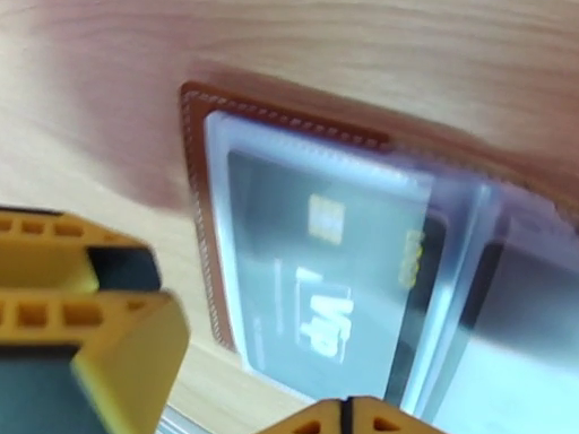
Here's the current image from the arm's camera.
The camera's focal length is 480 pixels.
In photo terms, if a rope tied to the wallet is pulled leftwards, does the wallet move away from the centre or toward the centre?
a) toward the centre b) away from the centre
a) toward the centre
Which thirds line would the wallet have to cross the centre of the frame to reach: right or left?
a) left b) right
a) left
